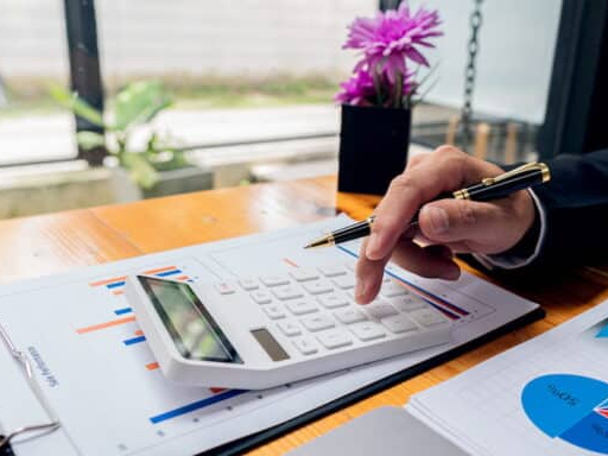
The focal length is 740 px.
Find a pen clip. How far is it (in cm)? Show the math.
Position in the image: (518, 172)
Edges: (481, 181), (548, 168)
Size in pixels = sqrt((548 - 481)^2 + (181 - 168)^2) = 68 px
Actual size ≈ 3.8 cm
Distance from the camera = focal length * actual size / size in pixels = 740 * 3.8 / 68 = 41.4 cm
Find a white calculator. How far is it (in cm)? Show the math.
Position in the image: (278, 325)
Edges: (143, 328), (451, 323)
Size in pixels = sqrt((451 - 143)^2 + (328 - 323)^2) = 308 px
Actual size ≈ 14.5 cm
Distance from the camera = focal length * actual size / size in pixels = 740 * 14.5 / 308 = 34.8 cm
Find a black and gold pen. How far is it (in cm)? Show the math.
Position in the image: (470, 194)
Edges: (306, 246), (549, 168)
Size in pixels = sqrt((549 - 306)^2 + (246 - 168)^2) = 255 px
Actual size ≈ 14.0 cm
Distance from the camera = focal length * actual size / size in pixels = 740 * 14.0 / 255 = 40.6 cm
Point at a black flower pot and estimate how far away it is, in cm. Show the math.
Position in the image: (372, 147)
Edges: (359, 192), (384, 108)
Size in pixels = sqrt((384 - 359)^2 + (192 - 108)^2) = 88 px
Actual size ≈ 6.8 cm
Distance from the camera = focal length * actual size / size in pixels = 740 * 6.8 / 88 = 57.2 cm
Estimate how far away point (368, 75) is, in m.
0.562
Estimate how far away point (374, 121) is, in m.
0.562
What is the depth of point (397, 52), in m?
0.534
